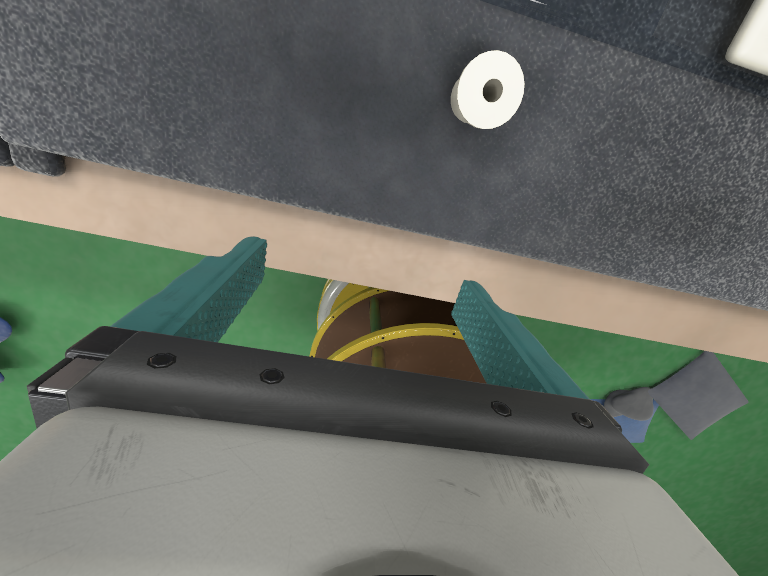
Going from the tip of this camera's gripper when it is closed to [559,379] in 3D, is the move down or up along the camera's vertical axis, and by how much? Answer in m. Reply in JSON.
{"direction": "down", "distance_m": 0.036}

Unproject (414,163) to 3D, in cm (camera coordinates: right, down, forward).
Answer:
(3.7, -15.0, 39.2)

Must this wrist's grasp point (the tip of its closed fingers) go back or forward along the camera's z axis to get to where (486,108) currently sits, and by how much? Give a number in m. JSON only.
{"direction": "forward", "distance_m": 0.134}

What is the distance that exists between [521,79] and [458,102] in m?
0.063

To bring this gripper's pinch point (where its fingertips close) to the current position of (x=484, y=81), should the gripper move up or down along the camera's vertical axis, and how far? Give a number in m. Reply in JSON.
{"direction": "up", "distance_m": 0.191}

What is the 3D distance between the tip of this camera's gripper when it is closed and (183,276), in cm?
9.3

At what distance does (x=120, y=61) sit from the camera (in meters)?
0.334

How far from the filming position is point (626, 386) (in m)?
1.667

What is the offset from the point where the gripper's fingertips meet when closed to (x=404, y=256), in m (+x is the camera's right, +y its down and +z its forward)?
(0.041, -0.041, 0.291)

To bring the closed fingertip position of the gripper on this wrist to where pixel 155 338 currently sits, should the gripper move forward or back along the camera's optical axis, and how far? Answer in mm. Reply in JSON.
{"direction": "back", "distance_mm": 118}

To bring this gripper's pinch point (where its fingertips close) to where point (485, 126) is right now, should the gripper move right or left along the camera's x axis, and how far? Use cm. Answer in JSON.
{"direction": "right", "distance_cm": 11.3}

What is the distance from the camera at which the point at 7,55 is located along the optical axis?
32.7cm

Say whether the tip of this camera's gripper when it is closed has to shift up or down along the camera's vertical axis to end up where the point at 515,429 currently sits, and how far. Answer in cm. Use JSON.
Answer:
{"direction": "down", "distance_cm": 3.5}

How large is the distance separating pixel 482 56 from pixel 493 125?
61 mm

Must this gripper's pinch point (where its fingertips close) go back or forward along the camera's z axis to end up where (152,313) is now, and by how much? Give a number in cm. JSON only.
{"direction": "back", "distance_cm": 9.4}

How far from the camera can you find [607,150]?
0.399 metres

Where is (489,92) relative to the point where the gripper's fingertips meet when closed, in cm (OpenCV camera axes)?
(12.2, -20.2, 15.9)

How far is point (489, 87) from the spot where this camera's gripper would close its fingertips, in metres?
0.282

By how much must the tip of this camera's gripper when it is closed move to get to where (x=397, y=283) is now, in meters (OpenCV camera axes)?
(0.031, -0.002, 0.308)

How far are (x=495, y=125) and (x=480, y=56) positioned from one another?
62 millimetres
